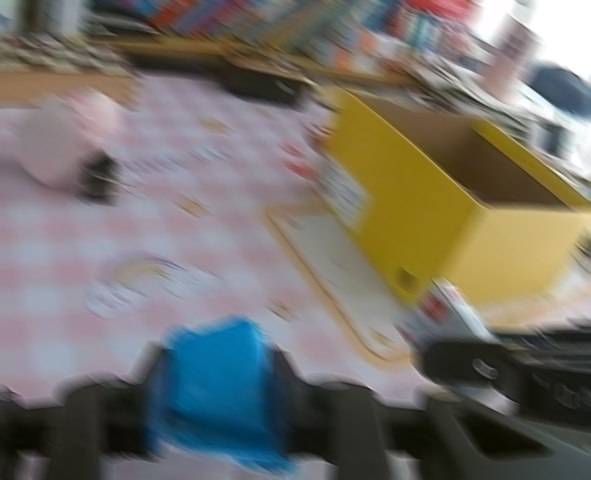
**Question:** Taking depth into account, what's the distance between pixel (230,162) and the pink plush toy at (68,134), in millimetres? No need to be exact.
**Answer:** ~221 mm

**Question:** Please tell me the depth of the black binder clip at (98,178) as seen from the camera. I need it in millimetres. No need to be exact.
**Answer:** ~418 mm

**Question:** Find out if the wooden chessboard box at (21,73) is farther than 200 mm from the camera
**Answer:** yes

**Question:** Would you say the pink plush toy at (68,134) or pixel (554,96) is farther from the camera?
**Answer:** pixel (554,96)

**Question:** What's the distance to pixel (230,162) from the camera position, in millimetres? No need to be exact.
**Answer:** ~570 mm

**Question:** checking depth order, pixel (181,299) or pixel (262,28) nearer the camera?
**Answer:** pixel (181,299)

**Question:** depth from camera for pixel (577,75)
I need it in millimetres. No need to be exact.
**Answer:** ~1566 mm

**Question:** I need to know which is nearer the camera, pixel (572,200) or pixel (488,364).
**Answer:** pixel (488,364)

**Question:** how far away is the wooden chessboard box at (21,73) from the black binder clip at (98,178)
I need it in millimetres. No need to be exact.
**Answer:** ~226 mm

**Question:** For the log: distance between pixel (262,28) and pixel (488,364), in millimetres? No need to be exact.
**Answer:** ~827 mm

